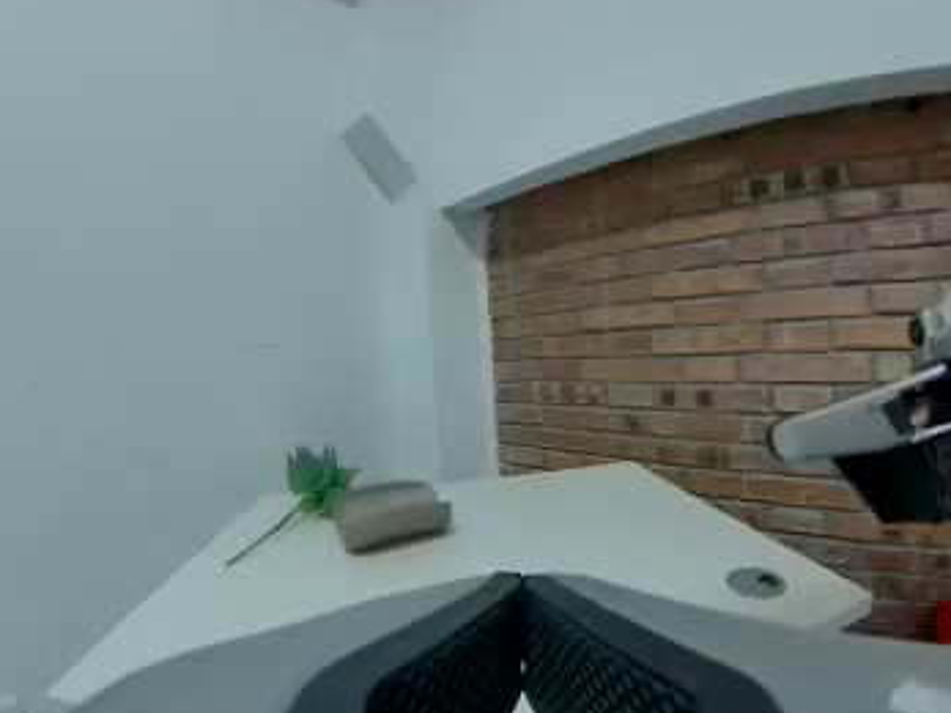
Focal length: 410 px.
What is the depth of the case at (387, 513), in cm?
57.4
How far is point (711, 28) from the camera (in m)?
0.577
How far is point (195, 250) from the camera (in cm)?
71.1
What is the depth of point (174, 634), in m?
0.318
